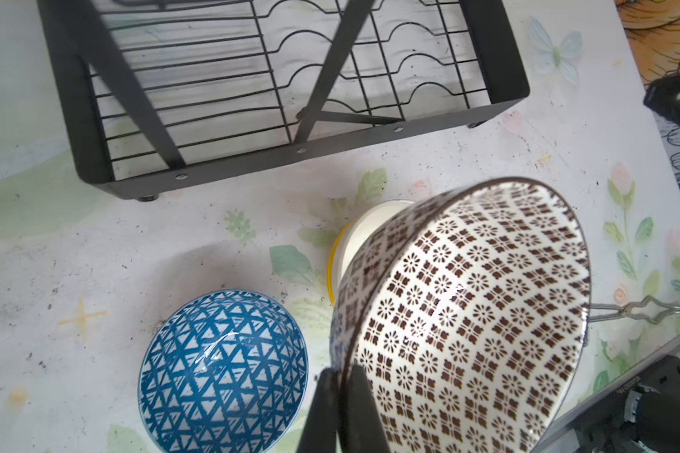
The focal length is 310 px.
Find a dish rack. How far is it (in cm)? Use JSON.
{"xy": [234, 62], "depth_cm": 31.0}
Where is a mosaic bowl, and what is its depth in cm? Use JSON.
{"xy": [464, 297], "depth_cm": 15.3}
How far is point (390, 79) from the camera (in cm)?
35.8
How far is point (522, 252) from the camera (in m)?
0.14
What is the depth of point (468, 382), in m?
0.15
